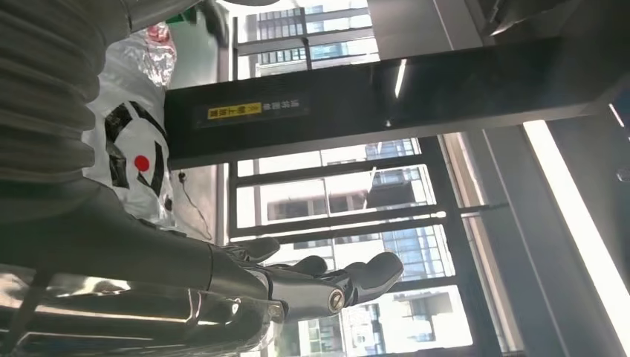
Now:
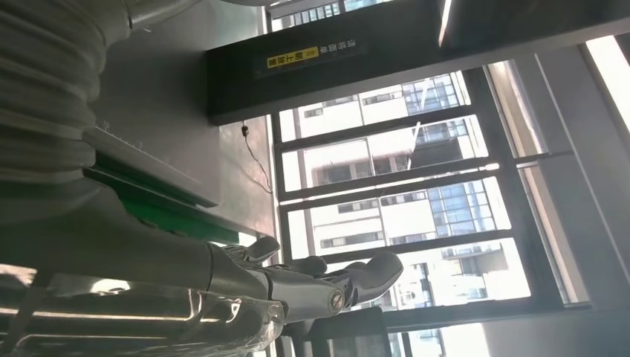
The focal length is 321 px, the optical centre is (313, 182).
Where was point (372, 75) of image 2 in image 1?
[313, 137]
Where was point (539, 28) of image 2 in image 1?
[469, 109]
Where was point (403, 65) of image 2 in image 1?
[344, 130]
